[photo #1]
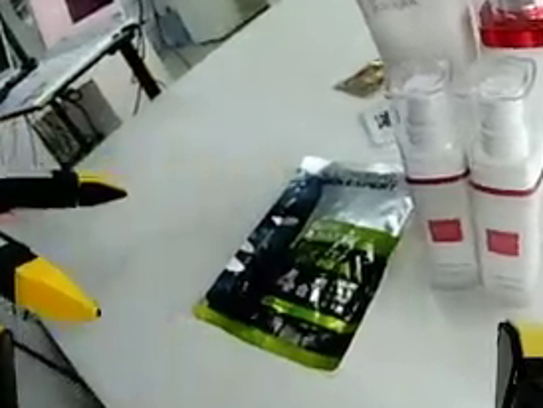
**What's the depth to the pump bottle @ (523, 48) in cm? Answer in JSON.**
{"estimate_cm": 13.2}

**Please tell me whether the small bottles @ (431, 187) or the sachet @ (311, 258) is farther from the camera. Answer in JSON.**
{"estimate": "sachet"}

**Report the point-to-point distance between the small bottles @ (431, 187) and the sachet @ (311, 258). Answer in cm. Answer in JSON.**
{"estimate_cm": 12.1}

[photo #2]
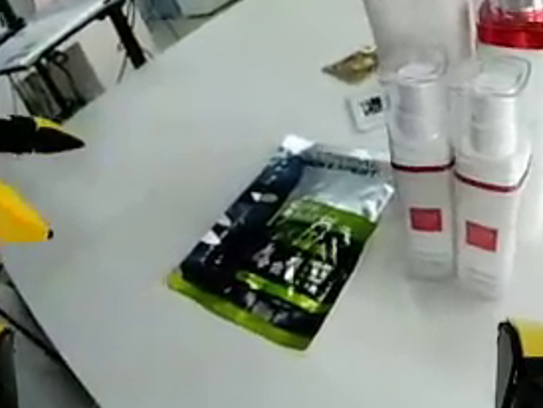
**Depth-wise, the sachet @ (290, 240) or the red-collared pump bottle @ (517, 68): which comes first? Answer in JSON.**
{"estimate": "red-collared pump bottle"}

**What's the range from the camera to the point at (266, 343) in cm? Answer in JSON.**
{"estimate_cm": 22.2}

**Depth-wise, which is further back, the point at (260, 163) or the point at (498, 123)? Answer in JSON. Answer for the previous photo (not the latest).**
{"estimate": "point at (260, 163)"}

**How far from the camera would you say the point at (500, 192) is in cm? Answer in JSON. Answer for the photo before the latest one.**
{"estimate_cm": 13.9}

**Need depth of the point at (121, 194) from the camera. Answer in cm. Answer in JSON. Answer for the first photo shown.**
{"estimate_cm": 34.3}

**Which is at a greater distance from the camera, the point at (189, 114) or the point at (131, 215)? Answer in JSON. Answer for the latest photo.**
{"estimate": "point at (189, 114)"}

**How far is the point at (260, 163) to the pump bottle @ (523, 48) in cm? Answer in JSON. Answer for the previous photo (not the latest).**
{"estimate_cm": 27.8}

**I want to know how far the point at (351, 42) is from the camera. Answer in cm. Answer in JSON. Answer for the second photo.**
{"estimate_cm": 46.8}

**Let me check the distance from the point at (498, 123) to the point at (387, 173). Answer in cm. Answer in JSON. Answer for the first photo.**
{"estimate_cm": 17.8}

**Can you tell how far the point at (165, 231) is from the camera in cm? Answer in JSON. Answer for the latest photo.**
{"estimate_cm": 32.2}

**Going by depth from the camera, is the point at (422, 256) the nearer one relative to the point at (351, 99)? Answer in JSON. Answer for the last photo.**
{"estimate": true}

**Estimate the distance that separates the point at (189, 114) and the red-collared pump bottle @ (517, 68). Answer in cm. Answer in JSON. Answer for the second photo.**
{"estimate_cm": 39.3}

